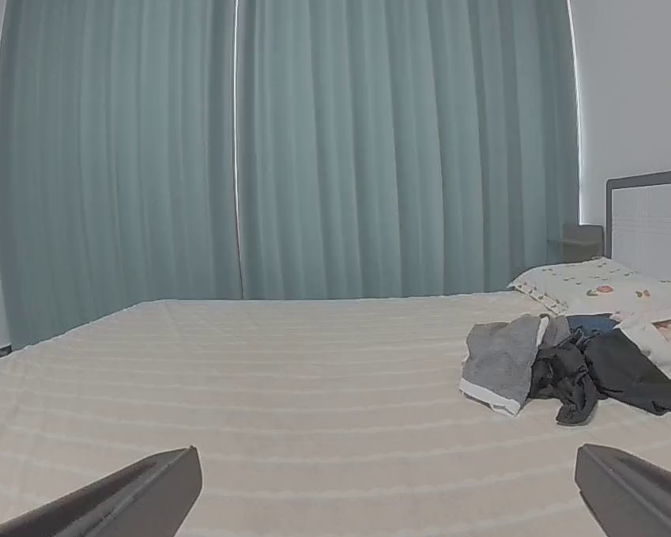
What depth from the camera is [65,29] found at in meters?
1.97

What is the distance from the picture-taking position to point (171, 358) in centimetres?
99.7

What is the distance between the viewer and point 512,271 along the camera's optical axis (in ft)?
6.28

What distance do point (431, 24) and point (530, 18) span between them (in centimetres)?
51.8

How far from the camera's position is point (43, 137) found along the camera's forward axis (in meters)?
2.07

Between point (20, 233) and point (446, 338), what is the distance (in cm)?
250.8

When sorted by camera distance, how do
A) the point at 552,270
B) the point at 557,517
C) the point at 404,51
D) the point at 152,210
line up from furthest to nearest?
the point at 152,210, the point at 404,51, the point at 552,270, the point at 557,517

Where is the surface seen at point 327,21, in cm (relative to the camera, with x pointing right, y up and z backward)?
(-6.1, 120.0, -182.0)

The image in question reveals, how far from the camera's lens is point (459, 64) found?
1.78 meters

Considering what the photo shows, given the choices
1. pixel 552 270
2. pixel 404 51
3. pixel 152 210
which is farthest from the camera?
pixel 152 210

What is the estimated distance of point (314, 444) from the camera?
0.59 meters

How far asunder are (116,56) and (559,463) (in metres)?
2.54

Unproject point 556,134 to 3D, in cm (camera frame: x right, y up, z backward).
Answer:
(108.0, 66.7, -179.0)

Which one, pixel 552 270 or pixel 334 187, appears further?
pixel 334 187

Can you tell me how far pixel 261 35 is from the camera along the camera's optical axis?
1.86m

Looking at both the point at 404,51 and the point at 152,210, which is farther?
the point at 152,210

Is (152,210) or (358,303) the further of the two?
(152,210)

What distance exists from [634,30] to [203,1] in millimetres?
2014

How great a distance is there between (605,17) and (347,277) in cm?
168.4

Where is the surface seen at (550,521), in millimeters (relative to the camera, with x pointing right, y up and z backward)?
(226, -280, -369)

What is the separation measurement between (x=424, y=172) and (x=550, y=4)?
113.2cm

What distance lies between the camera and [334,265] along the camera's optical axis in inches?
78.10

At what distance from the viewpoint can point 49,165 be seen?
6.864 ft
